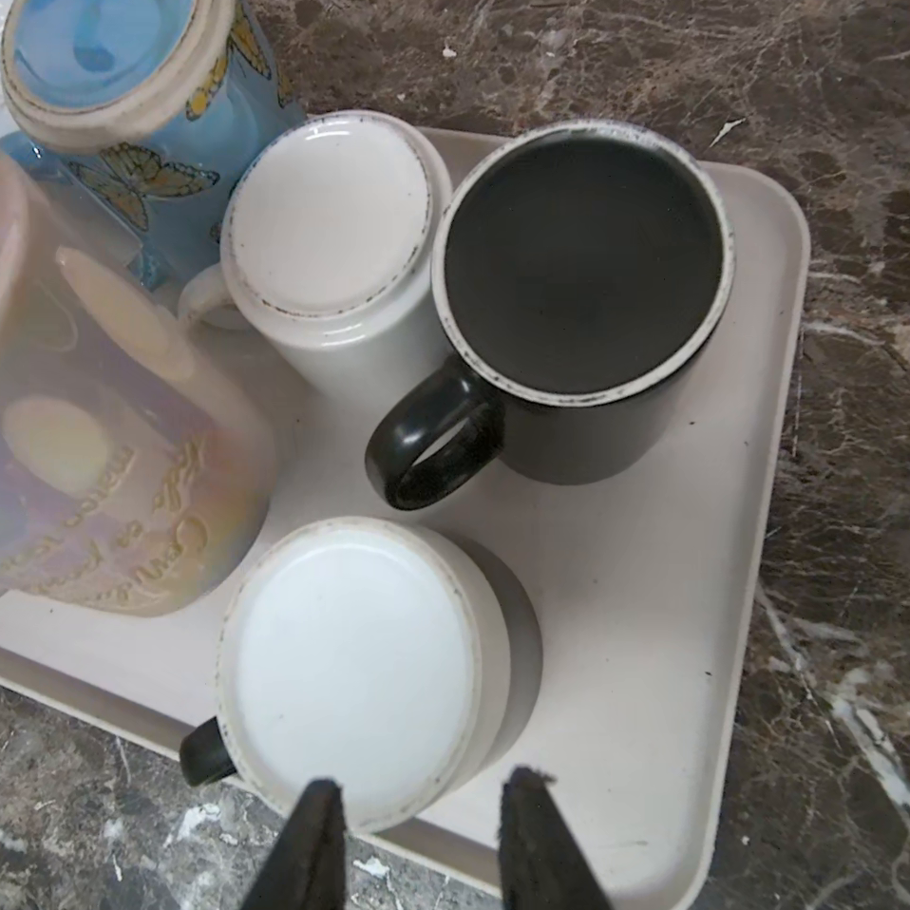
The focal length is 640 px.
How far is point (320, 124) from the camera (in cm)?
21.5
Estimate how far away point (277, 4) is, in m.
0.346
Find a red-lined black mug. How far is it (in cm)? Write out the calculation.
Position in the image: (586, 239)
Endpoints: (434, 290), (687, 373)
Size in pixels = √((687 − 434)² + (373 − 290)²) = 266 px
Actual size ≈ 6.9 cm
Distance from the camera = focal length × actual size / size in pixels = 640 × 6.9 / 266 = 16.6 cm
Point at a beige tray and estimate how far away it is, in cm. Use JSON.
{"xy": [630, 556], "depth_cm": 24.1}
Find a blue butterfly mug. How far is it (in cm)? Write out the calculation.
Position in the image: (142, 81)
Endpoints: (64, 161), (252, 16)
Size in pixels = √((252 − 64)² + (161 − 16)²) = 237 px
Actual size ≈ 7.3 cm
Distance from the camera = focal length × actual size / size in pixels = 640 × 7.3 / 237 = 19.7 cm
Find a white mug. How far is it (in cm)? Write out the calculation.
Position in the image: (339, 199)
Endpoints: (292, 363), (416, 129)
Size in pixels = √((416 − 292)² + (363 − 129)²) = 265 px
Actual size ≈ 8.3 cm
Distance from the camera = focal length × actual size / size in pixels = 640 × 8.3 / 265 = 20.0 cm
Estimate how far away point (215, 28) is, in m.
0.195
